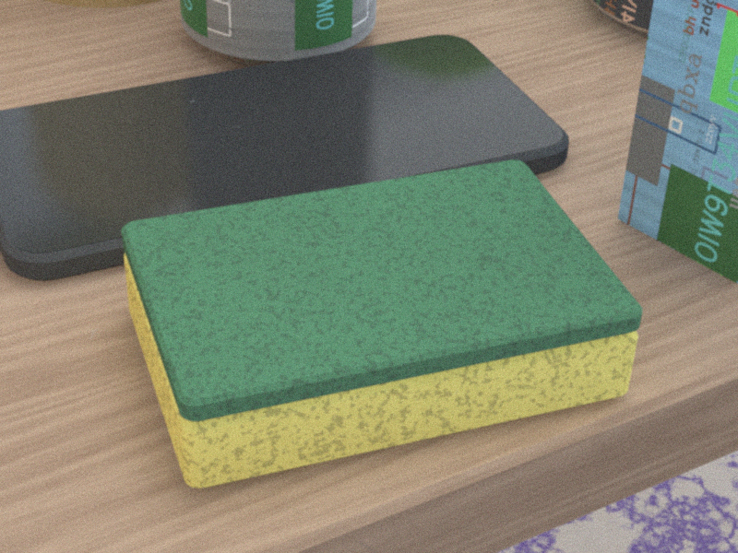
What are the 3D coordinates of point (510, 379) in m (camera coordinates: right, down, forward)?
(0.030, 0.022, 0.288)

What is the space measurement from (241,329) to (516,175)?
0.088 metres

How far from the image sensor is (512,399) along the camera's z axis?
292 millimetres

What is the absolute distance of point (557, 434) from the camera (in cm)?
29.5

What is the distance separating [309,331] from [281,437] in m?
0.023

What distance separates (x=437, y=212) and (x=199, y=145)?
8.5 centimetres

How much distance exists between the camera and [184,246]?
0.997ft

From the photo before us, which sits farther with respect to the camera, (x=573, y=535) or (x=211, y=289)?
(x=573, y=535)

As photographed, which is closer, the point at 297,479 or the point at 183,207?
the point at 297,479

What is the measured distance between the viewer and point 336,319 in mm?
284

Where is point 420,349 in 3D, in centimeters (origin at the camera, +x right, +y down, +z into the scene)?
(1.0, 1.5, 27.7)

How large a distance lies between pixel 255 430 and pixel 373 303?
0.039 meters

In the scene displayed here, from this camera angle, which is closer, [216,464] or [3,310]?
[216,464]

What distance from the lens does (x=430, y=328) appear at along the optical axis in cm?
28.3

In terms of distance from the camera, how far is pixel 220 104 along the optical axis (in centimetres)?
39.0

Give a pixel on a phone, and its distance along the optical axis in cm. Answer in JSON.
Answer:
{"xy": [252, 143], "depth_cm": 37.4}

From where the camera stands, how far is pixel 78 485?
27.9 centimetres

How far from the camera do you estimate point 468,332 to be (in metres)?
0.282
